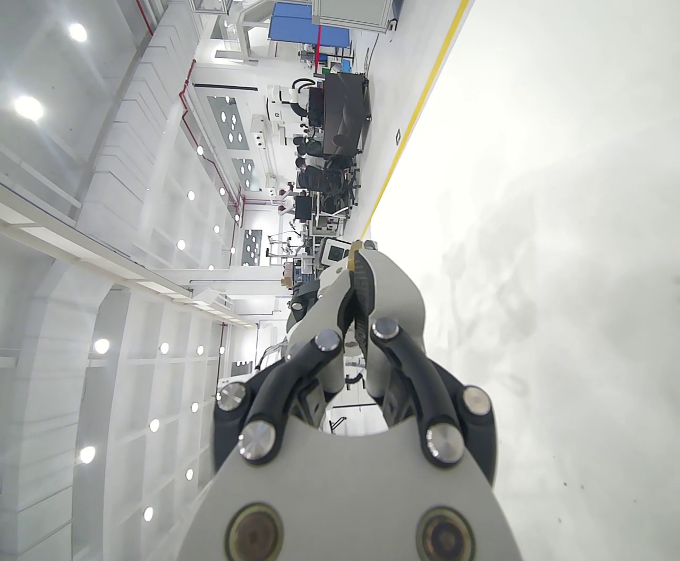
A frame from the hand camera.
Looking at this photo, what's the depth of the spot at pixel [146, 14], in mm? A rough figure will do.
3532 millimeters
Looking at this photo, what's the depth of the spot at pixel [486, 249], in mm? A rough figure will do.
266 millimeters
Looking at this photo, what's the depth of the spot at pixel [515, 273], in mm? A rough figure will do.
228 millimeters
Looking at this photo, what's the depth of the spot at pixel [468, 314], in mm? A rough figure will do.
297 millimeters
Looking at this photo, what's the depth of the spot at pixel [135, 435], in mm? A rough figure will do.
3395 millimeters
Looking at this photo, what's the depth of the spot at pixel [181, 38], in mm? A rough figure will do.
3979 millimeters
